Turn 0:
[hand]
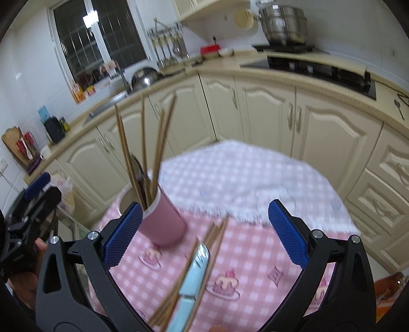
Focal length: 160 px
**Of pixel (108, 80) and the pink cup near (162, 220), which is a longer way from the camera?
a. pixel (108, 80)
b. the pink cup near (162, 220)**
a.

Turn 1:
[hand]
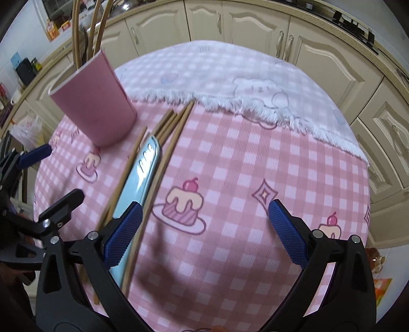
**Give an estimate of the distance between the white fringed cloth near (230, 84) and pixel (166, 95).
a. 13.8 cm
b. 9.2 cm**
b.

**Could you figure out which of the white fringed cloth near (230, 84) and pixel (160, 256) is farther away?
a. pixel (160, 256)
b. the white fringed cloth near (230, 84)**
b.

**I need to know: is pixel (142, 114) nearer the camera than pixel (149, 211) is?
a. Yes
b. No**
b.

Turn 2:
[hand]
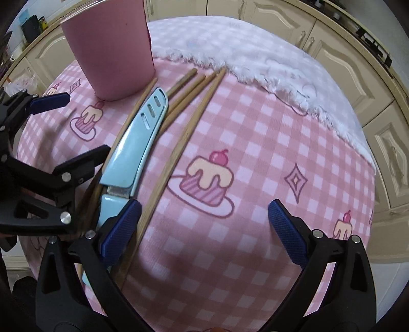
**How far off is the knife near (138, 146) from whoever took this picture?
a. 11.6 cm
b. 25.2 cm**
a.

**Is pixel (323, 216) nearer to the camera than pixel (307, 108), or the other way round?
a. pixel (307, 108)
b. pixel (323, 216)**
b.

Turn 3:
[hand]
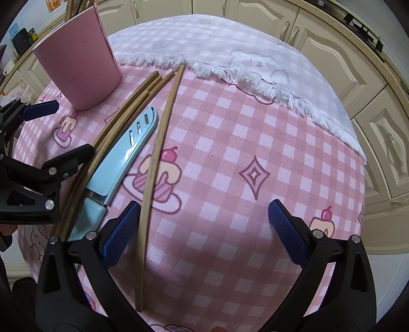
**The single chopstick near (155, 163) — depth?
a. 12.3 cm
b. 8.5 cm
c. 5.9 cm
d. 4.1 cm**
a.

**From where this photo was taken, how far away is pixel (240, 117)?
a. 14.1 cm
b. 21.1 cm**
a.

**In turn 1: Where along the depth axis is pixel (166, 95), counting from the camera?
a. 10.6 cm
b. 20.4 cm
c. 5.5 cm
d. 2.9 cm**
b.

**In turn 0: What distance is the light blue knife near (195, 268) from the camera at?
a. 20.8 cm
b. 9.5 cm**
a.

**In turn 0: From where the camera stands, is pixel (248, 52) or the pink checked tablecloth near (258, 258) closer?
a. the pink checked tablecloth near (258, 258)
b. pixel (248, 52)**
a.

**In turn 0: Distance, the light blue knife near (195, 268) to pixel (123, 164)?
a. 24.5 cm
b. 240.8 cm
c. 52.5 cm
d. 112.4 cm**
d.

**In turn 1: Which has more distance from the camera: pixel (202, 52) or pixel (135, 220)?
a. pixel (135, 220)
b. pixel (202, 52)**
b.

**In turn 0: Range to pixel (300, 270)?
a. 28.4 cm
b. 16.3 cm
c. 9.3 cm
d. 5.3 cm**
b.

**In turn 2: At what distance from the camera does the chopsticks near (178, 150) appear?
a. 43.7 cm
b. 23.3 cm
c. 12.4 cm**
c.

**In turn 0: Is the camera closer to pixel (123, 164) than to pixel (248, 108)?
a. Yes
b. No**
b.

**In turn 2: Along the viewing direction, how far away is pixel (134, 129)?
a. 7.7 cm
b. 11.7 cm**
b.

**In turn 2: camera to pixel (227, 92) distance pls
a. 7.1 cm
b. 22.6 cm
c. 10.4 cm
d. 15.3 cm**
d.

